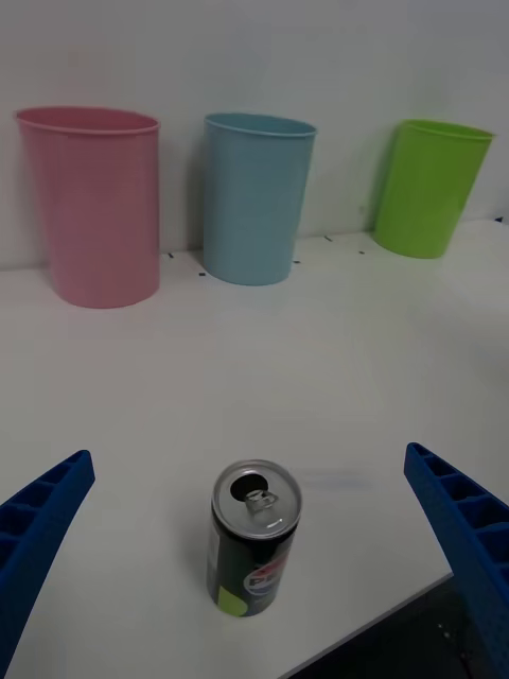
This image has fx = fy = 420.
(1) Does the width of the aluminum can seen at 255,536 exceed 2 cm? Return a boolean.
Solution: True
